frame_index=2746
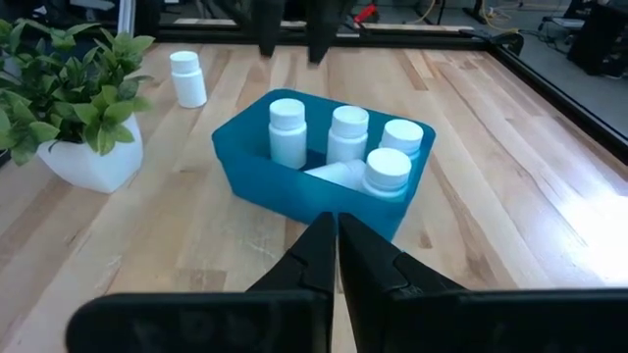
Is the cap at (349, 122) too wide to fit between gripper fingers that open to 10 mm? Yep.
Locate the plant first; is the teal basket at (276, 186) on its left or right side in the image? Right.
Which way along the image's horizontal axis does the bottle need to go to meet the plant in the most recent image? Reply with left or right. Left.
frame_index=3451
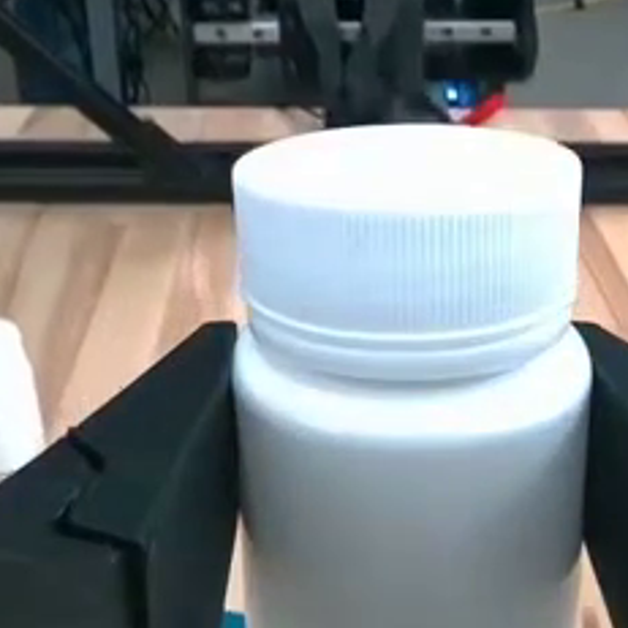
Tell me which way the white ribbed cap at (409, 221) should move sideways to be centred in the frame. Left.
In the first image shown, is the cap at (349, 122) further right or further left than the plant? Right.
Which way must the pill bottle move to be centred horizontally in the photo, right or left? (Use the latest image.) Left.
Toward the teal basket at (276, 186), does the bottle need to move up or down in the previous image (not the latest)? Down.
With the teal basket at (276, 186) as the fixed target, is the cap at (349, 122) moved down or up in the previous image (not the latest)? Down.
